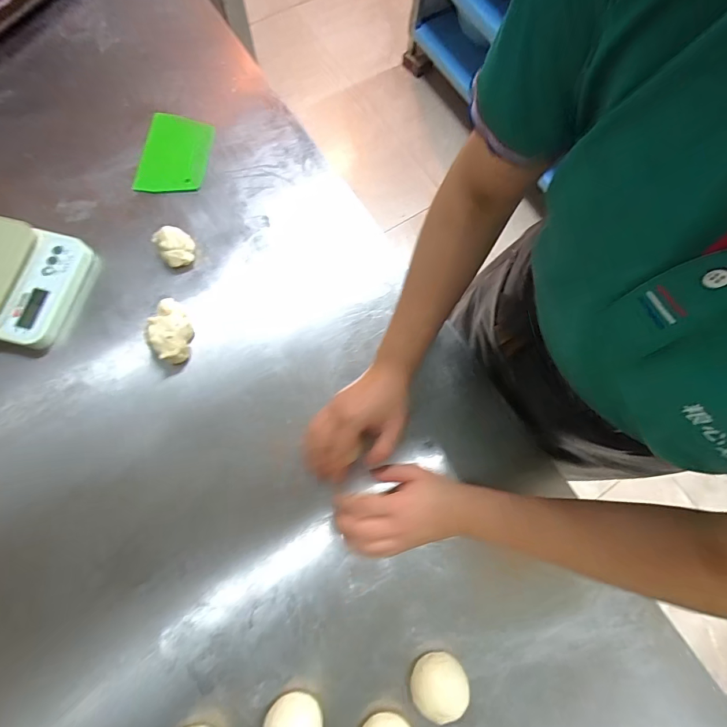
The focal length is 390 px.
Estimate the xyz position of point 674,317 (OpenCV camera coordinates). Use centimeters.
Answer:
(15.5, -2.3, 19.4)

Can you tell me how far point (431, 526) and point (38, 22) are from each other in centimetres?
95.5

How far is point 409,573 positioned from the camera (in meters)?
0.44

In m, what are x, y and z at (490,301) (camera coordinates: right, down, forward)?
(0.169, -0.083, 0.517)

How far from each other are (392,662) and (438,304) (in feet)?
1.25

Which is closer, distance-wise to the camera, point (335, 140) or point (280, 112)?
point (280, 112)

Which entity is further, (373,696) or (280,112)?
(280,112)

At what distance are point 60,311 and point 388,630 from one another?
544 mm

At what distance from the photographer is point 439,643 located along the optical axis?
0.42 m

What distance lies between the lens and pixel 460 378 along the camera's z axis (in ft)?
1.65

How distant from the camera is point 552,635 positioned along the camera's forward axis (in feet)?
1.40

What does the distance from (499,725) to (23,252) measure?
79.6 cm

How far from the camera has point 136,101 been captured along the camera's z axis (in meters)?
0.61

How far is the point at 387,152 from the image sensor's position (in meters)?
1.61

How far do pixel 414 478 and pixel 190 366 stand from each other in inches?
11.99

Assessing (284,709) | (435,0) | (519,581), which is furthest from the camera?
(435,0)

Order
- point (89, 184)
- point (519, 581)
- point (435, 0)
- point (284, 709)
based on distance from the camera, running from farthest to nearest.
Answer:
point (435, 0)
point (89, 184)
point (519, 581)
point (284, 709)

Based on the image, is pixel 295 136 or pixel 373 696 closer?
pixel 373 696

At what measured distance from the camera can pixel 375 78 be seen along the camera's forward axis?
1740 millimetres

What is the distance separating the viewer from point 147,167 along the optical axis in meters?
0.55

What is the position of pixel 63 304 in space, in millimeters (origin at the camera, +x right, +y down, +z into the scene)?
(-378, -74, 489)

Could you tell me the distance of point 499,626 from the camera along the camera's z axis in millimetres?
422

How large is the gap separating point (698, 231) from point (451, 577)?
39.9 centimetres
